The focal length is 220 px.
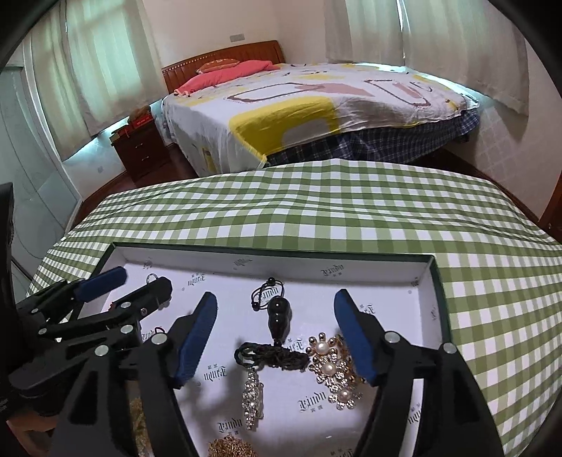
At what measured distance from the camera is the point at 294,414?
0.107m

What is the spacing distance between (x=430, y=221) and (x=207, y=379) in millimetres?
263

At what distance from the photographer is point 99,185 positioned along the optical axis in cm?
177.6

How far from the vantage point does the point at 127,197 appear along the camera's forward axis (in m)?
0.425

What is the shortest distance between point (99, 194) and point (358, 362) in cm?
274.6

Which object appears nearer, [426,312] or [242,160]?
[426,312]

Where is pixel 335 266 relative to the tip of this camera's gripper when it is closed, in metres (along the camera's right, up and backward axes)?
(0.044, 0.018, -0.026)

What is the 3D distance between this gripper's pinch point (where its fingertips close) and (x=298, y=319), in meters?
0.037

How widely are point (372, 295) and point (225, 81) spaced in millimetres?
1931

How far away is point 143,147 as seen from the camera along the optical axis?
1590 mm

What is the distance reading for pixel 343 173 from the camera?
0.297 m

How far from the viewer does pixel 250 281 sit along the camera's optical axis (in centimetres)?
18.3

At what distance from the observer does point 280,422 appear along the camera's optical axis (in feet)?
0.343

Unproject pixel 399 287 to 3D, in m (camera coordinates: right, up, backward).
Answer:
(0.101, -0.037, -0.151)

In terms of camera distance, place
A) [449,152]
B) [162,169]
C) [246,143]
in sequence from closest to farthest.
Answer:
[246,143] < [449,152] < [162,169]

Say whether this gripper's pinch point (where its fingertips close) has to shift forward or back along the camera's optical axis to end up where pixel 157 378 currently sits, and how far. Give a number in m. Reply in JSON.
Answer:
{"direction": "back", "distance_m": 0.077}

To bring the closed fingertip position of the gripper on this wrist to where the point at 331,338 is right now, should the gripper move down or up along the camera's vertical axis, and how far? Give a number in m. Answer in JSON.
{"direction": "down", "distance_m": 0.031}

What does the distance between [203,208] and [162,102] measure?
2.099m

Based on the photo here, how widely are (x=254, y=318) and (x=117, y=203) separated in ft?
1.560

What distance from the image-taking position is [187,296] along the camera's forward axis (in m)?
0.184

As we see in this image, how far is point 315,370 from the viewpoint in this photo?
12.5cm

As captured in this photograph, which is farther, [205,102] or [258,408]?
[205,102]

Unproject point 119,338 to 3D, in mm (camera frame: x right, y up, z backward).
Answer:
(-70, -44, -71)

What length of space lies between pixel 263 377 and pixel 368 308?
0.303ft

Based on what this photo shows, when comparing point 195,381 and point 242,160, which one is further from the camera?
point 242,160

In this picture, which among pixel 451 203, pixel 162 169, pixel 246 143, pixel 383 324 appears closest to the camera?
pixel 383 324

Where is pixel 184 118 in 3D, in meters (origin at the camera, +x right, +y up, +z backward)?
(-0.345, 0.470, -0.674)
